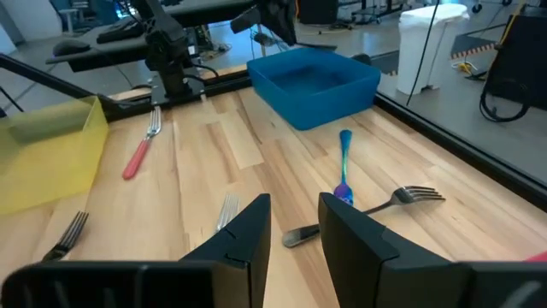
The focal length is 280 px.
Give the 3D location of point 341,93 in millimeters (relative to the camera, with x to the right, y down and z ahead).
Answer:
(122, -108, 484)

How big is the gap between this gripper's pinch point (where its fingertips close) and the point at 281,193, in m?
0.273

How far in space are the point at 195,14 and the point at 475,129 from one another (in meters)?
1.850

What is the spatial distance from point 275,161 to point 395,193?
0.598 ft

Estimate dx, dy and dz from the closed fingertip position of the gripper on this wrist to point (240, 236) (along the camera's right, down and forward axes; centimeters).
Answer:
(-1.8, 0.2, -3.9)

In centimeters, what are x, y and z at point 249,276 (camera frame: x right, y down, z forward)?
(-0.5, 2.5, 5.7)

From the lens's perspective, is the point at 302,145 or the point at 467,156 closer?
the point at 467,156

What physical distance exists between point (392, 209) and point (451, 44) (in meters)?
2.317

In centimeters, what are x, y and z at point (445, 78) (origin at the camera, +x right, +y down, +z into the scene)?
(156.3, -69.4, 247.1)

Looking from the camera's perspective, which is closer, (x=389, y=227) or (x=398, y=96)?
(x=389, y=227)

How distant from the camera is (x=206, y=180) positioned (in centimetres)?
42.3

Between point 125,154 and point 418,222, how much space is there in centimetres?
48.6

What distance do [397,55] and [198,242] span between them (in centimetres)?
328.8

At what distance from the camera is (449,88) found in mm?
2316

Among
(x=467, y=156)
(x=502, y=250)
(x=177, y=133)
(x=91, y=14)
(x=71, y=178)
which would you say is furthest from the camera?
(x=91, y=14)

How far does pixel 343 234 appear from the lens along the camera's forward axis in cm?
8.0

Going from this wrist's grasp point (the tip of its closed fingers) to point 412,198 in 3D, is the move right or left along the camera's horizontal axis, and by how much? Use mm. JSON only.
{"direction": "right", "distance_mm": 155}

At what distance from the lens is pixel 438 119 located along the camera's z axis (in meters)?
1.966

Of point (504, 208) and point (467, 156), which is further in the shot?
point (467, 156)

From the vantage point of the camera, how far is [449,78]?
246.0 cm

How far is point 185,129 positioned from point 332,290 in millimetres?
417

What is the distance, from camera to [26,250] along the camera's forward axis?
13.88 inches

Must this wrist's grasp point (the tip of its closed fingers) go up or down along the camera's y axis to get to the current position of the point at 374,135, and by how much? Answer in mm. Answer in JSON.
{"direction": "up", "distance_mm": 52}

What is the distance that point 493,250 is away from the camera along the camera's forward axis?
27.7 centimetres

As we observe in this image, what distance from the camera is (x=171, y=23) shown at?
0.577 metres

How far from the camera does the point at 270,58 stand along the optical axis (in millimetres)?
660

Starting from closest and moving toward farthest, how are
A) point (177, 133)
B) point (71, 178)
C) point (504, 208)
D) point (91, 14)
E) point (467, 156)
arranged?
point (504, 208), point (467, 156), point (71, 178), point (177, 133), point (91, 14)
